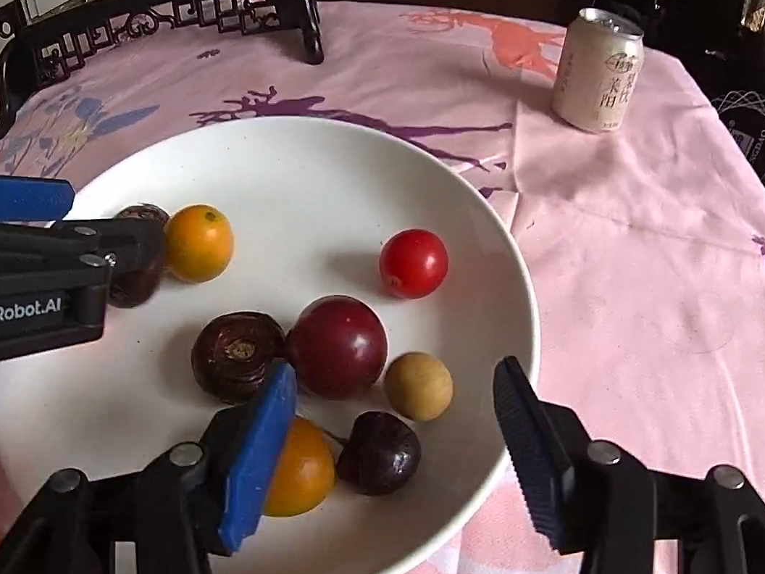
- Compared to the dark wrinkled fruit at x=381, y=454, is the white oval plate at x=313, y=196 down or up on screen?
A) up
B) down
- A) up
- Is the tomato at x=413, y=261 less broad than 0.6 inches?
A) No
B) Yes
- A) No
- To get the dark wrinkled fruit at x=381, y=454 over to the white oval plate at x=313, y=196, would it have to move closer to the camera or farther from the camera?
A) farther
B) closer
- A) farther
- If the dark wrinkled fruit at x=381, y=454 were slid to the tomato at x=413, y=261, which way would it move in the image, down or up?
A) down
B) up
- B) up
